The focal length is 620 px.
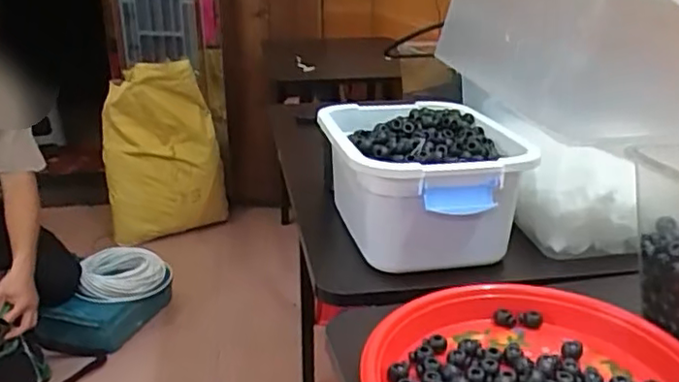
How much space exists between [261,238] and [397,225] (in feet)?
5.77

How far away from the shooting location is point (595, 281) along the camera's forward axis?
2.015 feet

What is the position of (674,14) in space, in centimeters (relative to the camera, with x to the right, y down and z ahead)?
(28.9, -15.3, 53.7)

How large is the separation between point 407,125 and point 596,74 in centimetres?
20.6

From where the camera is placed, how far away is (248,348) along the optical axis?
6.273ft

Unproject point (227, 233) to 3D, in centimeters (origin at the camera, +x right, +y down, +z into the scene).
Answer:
(-42.5, 16.0, 236.4)

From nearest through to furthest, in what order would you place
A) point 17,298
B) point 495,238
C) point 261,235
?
point 495,238, point 17,298, point 261,235

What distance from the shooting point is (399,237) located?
23.74 inches

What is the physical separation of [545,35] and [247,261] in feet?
5.66

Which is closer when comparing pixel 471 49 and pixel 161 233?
pixel 471 49

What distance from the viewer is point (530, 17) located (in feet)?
2.06

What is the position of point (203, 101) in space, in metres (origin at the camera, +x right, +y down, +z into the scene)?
(-0.480, -0.316, 2.194)

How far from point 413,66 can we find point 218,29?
2.767 feet

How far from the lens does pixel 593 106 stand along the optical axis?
0.71 meters

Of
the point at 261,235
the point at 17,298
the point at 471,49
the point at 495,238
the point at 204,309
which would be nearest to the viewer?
the point at 495,238

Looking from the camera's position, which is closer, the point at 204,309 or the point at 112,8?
the point at 204,309

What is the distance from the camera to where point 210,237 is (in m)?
2.33

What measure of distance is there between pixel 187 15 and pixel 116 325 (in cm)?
111.2

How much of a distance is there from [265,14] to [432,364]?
6.024 feet

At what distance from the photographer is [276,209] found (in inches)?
96.26

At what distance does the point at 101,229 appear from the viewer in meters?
2.36

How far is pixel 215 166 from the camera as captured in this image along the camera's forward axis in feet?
7.74

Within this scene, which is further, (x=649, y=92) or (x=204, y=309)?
(x=204, y=309)
